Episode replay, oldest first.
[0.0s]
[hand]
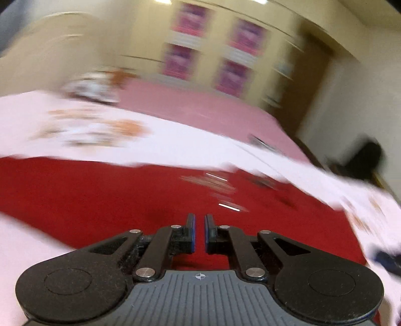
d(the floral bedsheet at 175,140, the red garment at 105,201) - 19.9 centimeters
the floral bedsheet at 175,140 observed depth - 36.9 centimeters
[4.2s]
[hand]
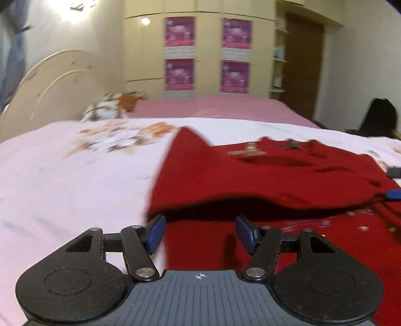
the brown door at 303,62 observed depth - 254.7 centimeters
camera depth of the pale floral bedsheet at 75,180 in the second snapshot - 25.1 centimeters
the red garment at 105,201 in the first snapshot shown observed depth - 21.1 centimeters
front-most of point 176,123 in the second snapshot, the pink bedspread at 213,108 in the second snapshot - point 176,123 in the second snapshot
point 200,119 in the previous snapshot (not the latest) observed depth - 115.3 centimeters
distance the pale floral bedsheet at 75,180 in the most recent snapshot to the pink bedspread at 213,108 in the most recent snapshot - 136.3 centimeters
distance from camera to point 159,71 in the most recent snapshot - 226.3 centimeters
